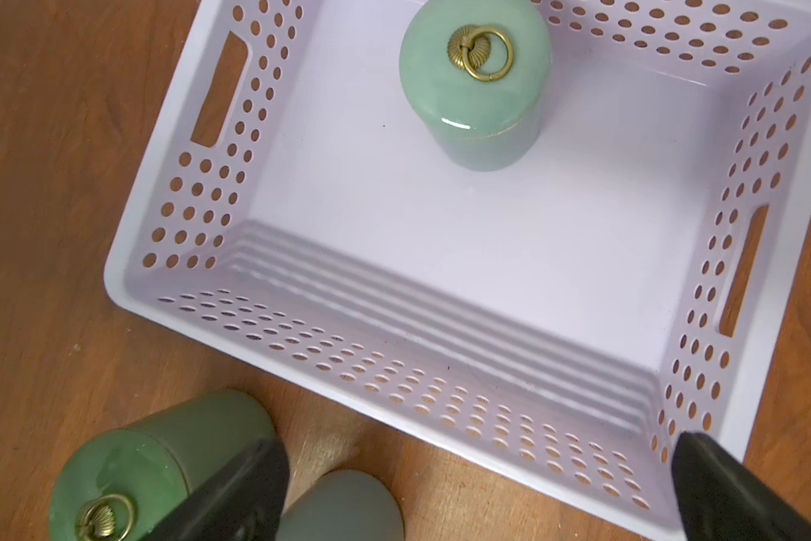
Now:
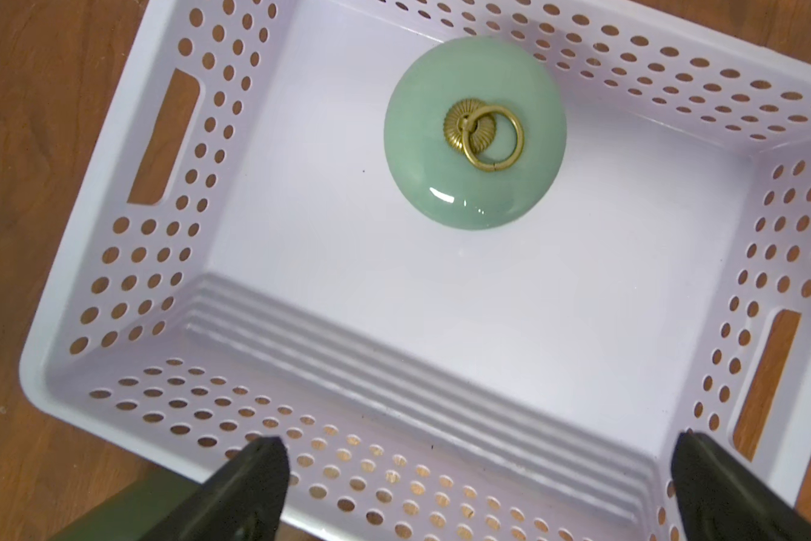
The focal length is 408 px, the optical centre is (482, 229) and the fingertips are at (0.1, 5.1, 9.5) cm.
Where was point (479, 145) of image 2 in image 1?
[477, 61]
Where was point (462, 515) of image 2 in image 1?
[477, 417]
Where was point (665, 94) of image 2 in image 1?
[644, 35]
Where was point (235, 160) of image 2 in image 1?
[275, 121]
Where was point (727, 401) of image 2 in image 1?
[713, 300]
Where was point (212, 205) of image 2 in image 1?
[256, 158]
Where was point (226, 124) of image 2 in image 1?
[268, 86]
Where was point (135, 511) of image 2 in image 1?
[185, 424]
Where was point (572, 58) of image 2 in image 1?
[560, 10]
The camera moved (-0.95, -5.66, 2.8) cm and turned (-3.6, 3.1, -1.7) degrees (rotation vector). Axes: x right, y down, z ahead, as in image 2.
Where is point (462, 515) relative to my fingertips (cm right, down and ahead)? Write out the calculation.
Match in image 1: (477, 417)
Lens distortion: small
With the camera's turn undone = (477, 417) rotated by (3.6, -3.1, 1.7) degrees = (450, 387)
Shift in y = 387 - 515 = -128 px
Pixels from centre = 387 - 229 = 158 px
Depth = (focal length · move down - pixels from centre · move ahead) / shift = (408 · (-5.66) - 158 · 2.8) / (-128) = (-2309.28 - 442.4) / (-128) = -2751.68 / (-128) = 21.5 cm
Right of the camera ≈ -1.0 cm
Down from the camera ≈ 14.1 cm
From the fingertips = (right, down, depth) - fingertips = (-1.0, 14.1, 21.5) - (0.1, 5.1, 9.5) = (-1.1, 9.0, 12.0) cm
Between the fingers? no
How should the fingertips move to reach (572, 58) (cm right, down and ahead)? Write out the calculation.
Match in image 1: (560, 10)
Lens distortion: small, but non-square pixels can throw off triangulation
Depth by eye ≈ 22.7 cm
Right of the camera ≈ 5.0 cm
Down from the camera ≈ -8.9 cm
From the fingertips = (right, down, depth) - fingertips = (5.0, -8.9, 22.7) - (0.1, 5.1, 9.5) = (4.9, -14.0, 13.2) cm
Between the fingers? no
